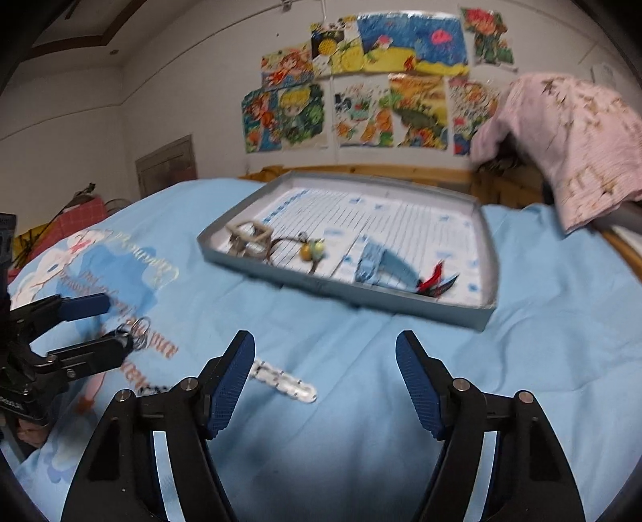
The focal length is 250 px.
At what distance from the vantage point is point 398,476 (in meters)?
0.09

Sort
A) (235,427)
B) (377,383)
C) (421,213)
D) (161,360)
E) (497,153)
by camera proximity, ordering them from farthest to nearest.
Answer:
(497,153) > (421,213) > (161,360) > (377,383) > (235,427)

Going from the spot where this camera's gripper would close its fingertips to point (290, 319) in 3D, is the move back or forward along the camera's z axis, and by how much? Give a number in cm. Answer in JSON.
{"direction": "forward", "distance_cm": 8.6}

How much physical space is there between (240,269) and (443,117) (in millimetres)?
1089

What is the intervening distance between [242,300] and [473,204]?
14.32 inches

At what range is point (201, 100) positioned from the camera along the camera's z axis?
1.19m

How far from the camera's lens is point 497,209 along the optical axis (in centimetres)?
34.5

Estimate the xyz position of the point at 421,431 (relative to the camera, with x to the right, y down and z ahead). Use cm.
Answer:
(5.4, 8.8, 10.8)

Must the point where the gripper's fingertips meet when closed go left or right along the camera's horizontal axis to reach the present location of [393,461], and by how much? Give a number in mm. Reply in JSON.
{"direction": "right", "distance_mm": 35}

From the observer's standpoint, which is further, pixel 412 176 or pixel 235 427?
pixel 412 176

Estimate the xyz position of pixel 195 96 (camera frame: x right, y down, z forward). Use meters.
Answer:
(-0.856, -1.174, 1.188)

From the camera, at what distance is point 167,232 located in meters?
0.35

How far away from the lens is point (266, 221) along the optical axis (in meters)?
0.36

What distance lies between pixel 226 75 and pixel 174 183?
0.94 m

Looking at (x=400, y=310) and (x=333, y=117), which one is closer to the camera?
(x=400, y=310)

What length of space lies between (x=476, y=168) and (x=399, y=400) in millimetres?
1127

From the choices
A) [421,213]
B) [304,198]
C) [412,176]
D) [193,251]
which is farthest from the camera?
[412,176]

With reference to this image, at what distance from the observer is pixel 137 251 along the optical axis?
12.11 inches

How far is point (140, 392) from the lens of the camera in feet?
0.43

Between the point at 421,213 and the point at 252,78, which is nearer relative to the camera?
the point at 421,213

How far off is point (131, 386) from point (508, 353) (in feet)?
0.93

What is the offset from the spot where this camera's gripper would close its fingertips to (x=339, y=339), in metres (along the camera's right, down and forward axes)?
(0.012, 0.017, 0.061)

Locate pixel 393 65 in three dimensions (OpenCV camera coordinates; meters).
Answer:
(0.320, -0.935, 0.798)

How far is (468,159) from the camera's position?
2.930 feet

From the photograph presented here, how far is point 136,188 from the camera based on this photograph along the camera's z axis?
1.82 meters

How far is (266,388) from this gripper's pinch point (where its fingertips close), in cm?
5.8

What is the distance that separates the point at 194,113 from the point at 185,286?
162.4cm
